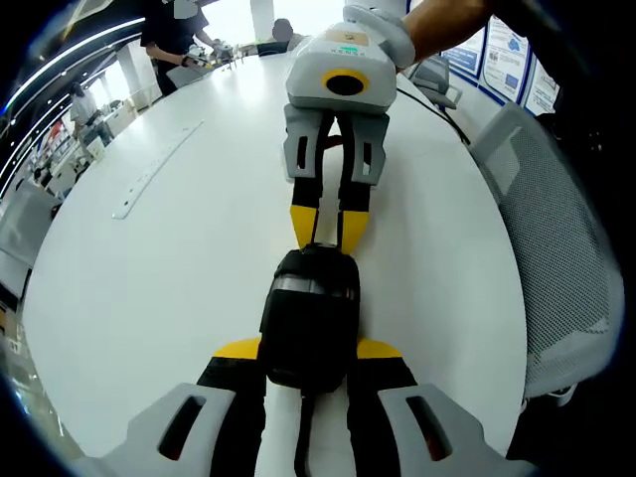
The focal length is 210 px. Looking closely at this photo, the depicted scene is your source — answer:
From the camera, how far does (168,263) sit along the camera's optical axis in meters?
0.20

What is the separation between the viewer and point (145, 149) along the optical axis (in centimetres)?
37.6

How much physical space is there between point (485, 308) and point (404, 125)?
0.36 m

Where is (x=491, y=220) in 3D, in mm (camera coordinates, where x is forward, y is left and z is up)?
(221, -258, 31)

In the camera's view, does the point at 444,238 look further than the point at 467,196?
No

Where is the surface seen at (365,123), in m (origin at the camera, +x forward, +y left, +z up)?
(0.148, -0.042, 0.096)

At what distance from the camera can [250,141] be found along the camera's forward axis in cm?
32.3

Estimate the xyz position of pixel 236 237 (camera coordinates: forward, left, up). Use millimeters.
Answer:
(218, 85, 5)

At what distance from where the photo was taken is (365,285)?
18.7 centimetres

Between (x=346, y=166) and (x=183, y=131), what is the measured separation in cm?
46.1

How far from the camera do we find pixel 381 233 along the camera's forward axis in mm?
215

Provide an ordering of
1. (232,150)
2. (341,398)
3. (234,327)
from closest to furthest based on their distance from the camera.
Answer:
(341,398)
(234,327)
(232,150)

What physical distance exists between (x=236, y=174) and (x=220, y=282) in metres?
0.16

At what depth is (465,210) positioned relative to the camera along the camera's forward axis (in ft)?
0.76

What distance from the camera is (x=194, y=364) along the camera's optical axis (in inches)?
5.82

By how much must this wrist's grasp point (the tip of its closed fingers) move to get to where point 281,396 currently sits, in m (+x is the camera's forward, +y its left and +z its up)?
(0.017, 0.029, -0.065)

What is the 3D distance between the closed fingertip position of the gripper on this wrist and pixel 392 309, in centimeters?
8.9

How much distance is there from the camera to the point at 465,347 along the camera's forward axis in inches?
5.75

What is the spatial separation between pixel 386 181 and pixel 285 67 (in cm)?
88.7

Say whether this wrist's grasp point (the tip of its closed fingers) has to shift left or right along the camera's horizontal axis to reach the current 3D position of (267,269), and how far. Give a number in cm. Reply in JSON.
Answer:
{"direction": "left", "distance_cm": 4.8}

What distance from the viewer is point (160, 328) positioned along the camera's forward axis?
0.16m

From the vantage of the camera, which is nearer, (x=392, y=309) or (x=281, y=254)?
(x=392, y=309)

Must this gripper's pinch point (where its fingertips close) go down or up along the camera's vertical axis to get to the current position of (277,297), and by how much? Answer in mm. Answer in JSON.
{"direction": "up", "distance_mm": 35}

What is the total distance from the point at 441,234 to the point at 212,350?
27.1cm

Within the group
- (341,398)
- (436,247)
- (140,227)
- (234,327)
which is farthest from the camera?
(140,227)

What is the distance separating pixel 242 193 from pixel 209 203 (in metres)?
0.05
